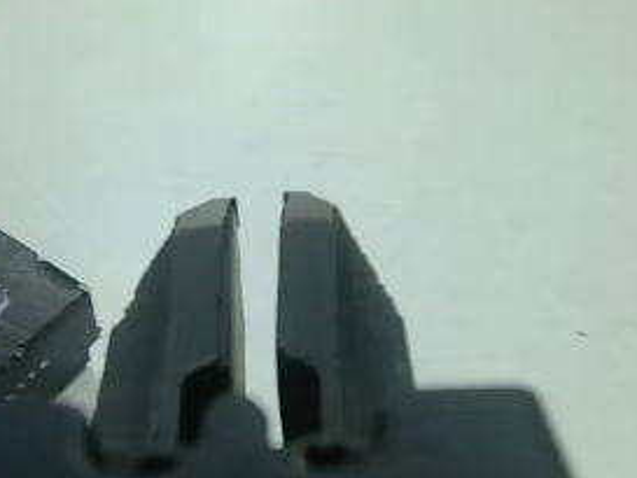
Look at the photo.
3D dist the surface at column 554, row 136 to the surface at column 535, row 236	98 mm
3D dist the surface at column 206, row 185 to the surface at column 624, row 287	174 mm
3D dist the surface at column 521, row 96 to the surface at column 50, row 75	261 mm
